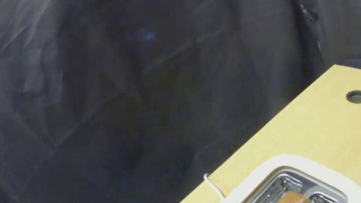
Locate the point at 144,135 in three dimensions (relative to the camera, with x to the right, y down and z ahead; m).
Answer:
(-0.105, 0.105, 0.629)

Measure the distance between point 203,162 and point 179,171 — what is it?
0.090 m

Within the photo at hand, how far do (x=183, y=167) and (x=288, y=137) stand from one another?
1.278 feet

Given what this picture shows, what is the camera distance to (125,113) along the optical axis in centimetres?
59.9

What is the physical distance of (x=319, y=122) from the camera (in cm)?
39.4

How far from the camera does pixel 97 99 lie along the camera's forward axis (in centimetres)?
56.3

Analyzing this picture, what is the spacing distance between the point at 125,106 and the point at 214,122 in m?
0.286

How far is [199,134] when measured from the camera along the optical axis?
684mm

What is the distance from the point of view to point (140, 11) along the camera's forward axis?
1.809 ft

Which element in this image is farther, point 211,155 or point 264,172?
point 211,155

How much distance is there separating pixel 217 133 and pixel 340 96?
15.84 inches

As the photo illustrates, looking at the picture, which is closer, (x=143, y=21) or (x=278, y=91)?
(x=143, y=21)

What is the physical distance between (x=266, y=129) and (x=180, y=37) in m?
0.371

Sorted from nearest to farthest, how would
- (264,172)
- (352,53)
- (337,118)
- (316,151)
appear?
(264,172), (316,151), (337,118), (352,53)

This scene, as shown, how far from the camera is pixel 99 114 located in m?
0.572

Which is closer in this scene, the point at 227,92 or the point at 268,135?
the point at 268,135

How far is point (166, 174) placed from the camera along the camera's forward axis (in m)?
0.673

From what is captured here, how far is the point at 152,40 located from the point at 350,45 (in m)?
0.603

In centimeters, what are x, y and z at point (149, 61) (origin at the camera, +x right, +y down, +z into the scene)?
(-9.0, -12.3, 59.4)

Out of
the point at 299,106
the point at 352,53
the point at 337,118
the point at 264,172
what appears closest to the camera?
the point at 264,172

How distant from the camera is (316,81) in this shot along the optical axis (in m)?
0.530

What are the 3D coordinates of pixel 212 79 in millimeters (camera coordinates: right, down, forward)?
(94, -74, 662)

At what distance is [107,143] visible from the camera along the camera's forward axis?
1.954ft
